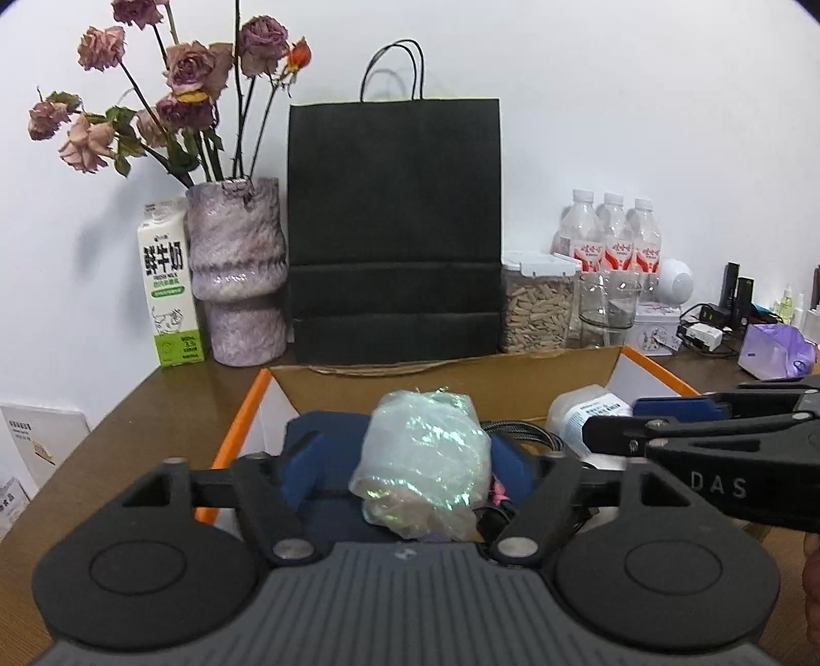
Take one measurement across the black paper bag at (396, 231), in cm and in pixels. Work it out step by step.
True size ~ 25.1 cm
Endpoints: (287, 234), (501, 229)
Size in the image = sqrt((501 - 287)**2 + (234 - 229)**2) = 214 px
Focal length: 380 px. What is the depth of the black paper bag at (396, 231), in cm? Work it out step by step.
Distance = focal length * true size / size in the image = 380 * 25.1 / 214 = 44.6 cm
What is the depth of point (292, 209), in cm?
41.3
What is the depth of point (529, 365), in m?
0.320
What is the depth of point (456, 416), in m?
0.137
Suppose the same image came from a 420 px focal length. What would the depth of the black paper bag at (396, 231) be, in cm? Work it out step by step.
Distance = focal length * true size / size in the image = 420 * 25.1 / 214 = 49.3 cm
